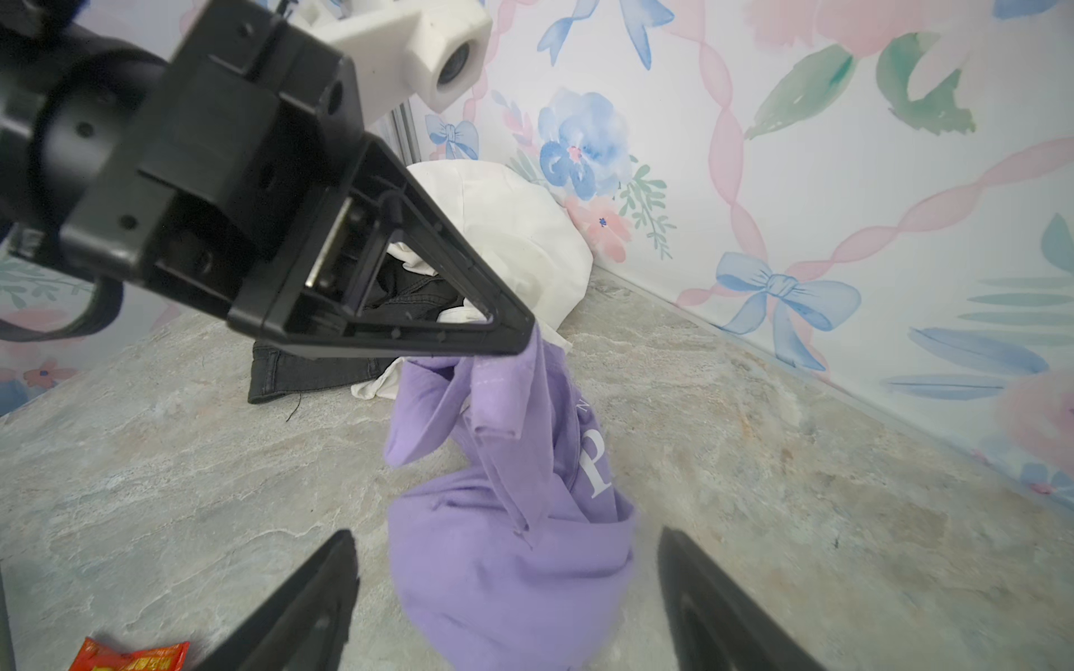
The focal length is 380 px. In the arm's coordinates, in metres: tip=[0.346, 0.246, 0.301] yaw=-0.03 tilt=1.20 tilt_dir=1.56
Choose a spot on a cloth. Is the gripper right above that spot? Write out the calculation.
Cloth: at (512, 537)
Where the gripper would land: (512, 645)
Error right in the picture ≈ 0.001 m
Error up in the picture ≈ 0.055 m
Picture right, in the arm's axes = (cos(yaw), sin(yaw)) = (cos(-0.03), sin(-0.03)) = (1.000, -0.030)
Picture up, in the arm's axes = (-sin(yaw), cos(yaw)) = (0.030, 1.000)
Move = error right × picture right + error up × picture up = 0.001 × (1.000, -0.030) + 0.055 × (0.030, 1.000) = (0.003, 0.055) m
New position = tip + move = (0.346, 0.246) + (0.003, 0.055) = (0.349, 0.301) m
Distance to move = √(0.003² + 0.055²) = 0.055 m
Lined up (within 0.02 m)? 0.055 ≥ 0.02, so no
